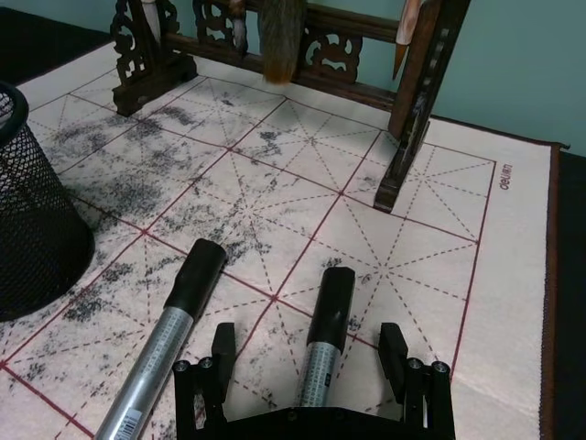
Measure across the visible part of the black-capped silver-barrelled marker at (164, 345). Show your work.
True size: about 1.5 cm
Edge pixels: (150, 338), (177, 352)
Apparent size = sqrt((177 - 150)^2 + (352 - 338)^2) = 30 px
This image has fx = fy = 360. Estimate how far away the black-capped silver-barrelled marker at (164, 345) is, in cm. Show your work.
Depth = focal length * true size / apparent size = 360 * 1.5 / 30 = 18.0 cm
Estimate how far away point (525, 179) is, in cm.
27.7
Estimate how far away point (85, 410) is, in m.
0.163
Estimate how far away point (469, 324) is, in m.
0.194
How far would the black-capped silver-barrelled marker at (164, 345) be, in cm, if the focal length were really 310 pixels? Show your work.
Depth = focal length * true size / apparent size = 310 * 1.5 / 30 = 15.5 cm
